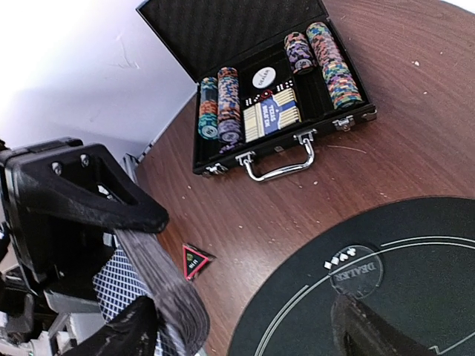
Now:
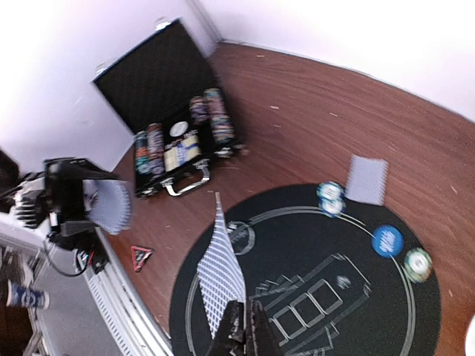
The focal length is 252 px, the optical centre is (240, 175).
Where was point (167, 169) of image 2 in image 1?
[246, 137]
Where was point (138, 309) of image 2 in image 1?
hidden
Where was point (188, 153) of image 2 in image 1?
[279, 116]
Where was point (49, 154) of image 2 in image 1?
[81, 107]
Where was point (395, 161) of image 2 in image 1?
out of view
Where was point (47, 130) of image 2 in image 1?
[78, 76]
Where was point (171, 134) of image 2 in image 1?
[253, 85]
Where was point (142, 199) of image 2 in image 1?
[203, 178]
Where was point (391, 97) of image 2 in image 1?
out of view
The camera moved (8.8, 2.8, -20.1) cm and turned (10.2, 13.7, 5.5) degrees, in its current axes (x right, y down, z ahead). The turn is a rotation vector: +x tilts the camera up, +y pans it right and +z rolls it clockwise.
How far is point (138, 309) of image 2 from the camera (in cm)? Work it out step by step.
Same point in image 1: hidden, so can't triangulate
Depth ≈ 47.5 cm
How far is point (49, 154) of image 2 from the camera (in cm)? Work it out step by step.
Same point in image 1: (81, 107)
Lens distortion: too large to triangulate
Depth ≈ 61.4 cm
